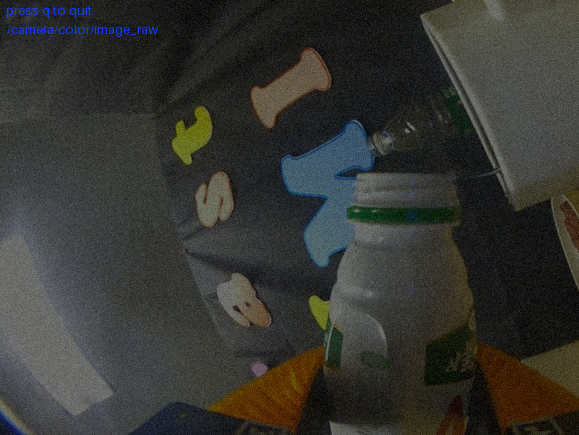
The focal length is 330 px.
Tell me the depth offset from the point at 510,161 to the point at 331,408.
It's 3.8 centimetres farther away.

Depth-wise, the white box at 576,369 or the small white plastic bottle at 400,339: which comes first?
The small white plastic bottle is closer to the camera.

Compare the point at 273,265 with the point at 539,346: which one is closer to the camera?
The point at 539,346 is nearer the lens.

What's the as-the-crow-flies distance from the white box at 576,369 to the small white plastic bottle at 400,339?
Roughly 38.7 centimetres.

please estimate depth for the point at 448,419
The depth is 8.8 centimetres.

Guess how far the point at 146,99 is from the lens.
The point at 146,99 sits about 117.1 centimetres away.

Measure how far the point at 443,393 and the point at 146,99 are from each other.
Close to 140.0 centimetres.

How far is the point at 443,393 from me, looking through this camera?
Its depth is about 8.6 centimetres.

